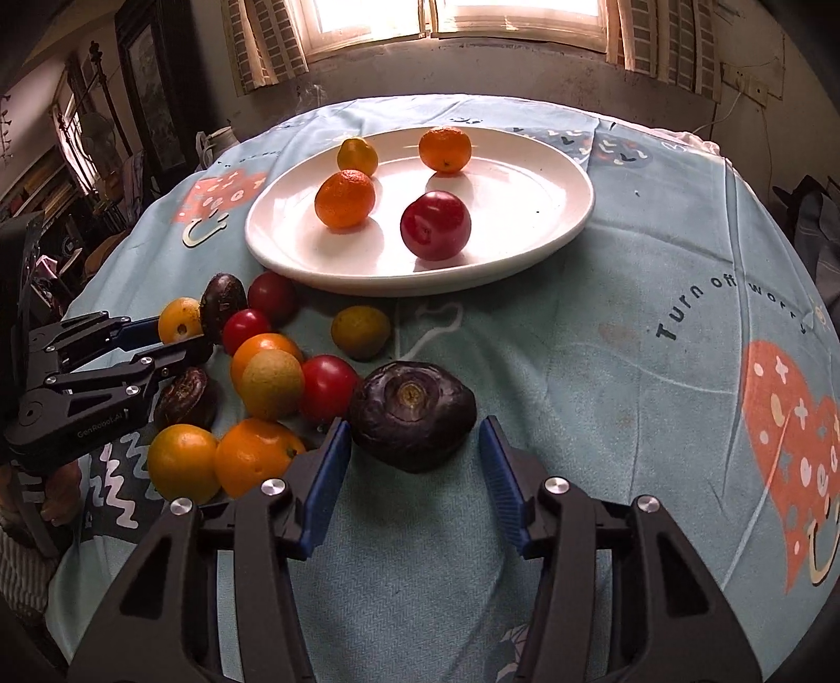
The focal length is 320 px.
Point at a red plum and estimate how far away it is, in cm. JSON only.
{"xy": [435, 224], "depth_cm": 15.7}
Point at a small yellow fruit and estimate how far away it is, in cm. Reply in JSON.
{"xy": [357, 155], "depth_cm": 24.7}
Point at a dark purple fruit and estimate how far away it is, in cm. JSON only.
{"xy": [412, 410], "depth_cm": 11.3}
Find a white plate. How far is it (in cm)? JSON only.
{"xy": [519, 209], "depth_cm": 21.0}
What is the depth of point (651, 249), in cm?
16.9
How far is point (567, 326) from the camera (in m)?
0.146
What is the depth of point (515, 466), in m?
0.083
